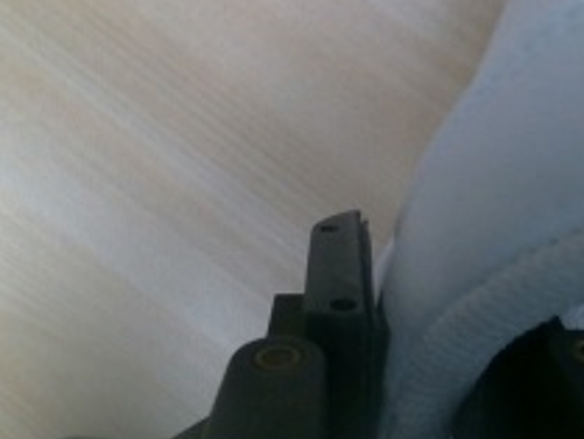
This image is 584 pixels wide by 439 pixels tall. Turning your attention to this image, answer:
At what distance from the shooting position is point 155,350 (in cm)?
16.8

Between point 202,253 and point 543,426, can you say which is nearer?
point 543,426

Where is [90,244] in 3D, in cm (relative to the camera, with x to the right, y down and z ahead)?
(-5.2, 0.7, 16.5)

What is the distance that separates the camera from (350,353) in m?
0.08

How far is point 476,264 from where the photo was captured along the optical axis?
0.241ft

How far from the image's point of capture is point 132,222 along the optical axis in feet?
0.53

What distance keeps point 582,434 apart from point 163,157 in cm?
12.1

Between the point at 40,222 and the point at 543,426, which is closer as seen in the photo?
the point at 543,426

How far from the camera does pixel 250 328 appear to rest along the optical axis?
0.16m

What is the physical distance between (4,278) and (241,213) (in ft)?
0.22

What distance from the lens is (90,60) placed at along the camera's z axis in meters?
0.15

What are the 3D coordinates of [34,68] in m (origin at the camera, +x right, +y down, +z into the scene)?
(-0.063, -0.037, 0.157)

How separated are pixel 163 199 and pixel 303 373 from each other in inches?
3.87

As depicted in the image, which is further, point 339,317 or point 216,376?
point 216,376

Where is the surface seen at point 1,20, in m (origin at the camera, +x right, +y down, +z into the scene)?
(-0.071, -0.049, 0.155)

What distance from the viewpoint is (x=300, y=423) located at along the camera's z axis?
2.42 inches

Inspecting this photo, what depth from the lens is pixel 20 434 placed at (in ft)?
0.59

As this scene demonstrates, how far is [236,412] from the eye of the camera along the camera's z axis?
0.06m

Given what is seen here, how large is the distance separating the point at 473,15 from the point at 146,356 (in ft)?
0.40

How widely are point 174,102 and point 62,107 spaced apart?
0.094 feet

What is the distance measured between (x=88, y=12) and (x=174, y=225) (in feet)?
0.18
